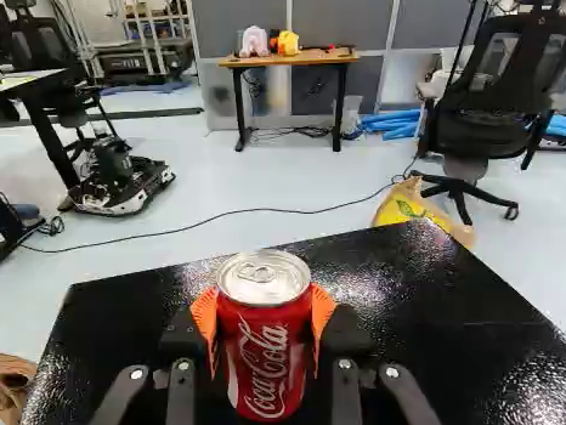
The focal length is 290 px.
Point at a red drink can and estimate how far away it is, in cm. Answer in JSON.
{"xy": [265, 296], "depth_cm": 13.9}
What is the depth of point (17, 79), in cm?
163.1
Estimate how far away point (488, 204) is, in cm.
177.9
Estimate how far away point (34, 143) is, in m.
3.035
